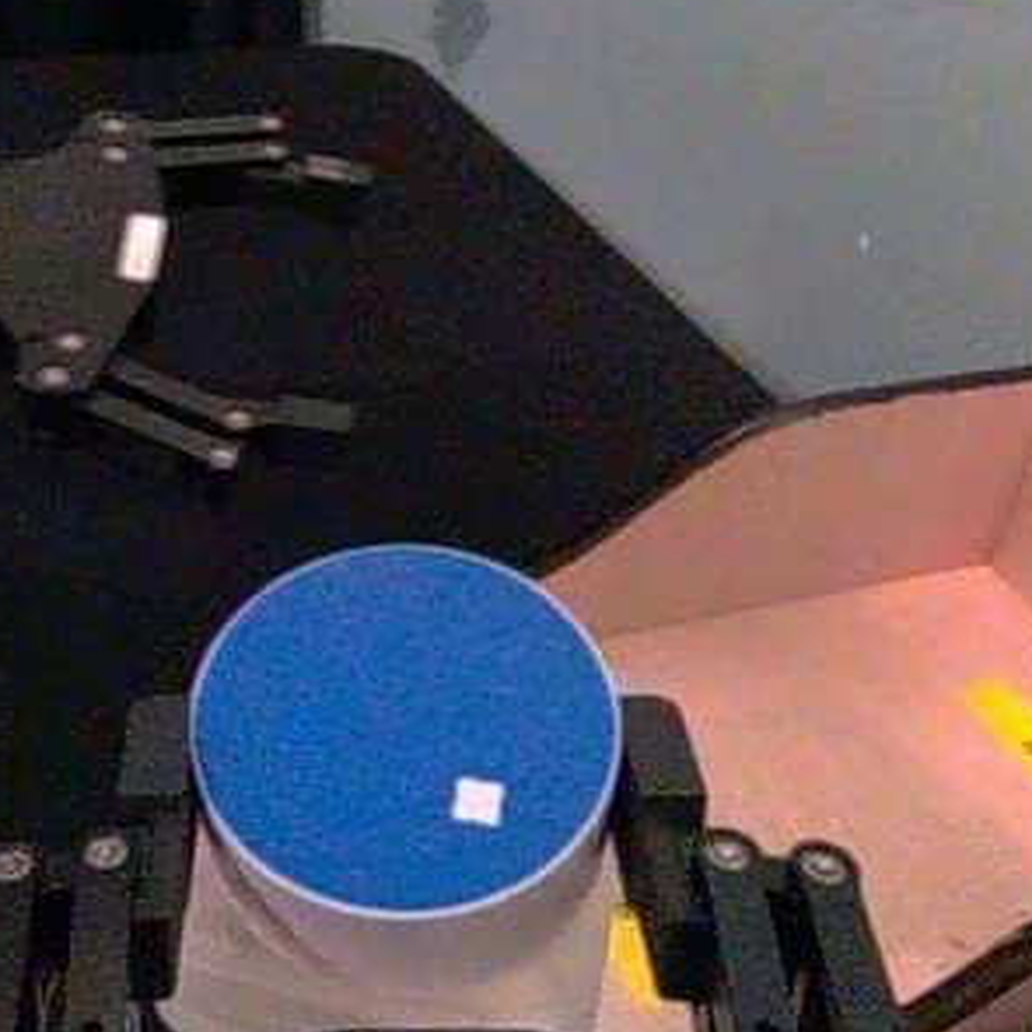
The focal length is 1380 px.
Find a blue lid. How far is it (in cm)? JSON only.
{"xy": [407, 718], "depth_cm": 14.8}
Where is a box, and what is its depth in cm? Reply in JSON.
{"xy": [967, 638], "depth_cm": 31.2}
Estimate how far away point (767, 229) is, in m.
0.549
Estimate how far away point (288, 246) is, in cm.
62.6
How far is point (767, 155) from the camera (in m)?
0.543
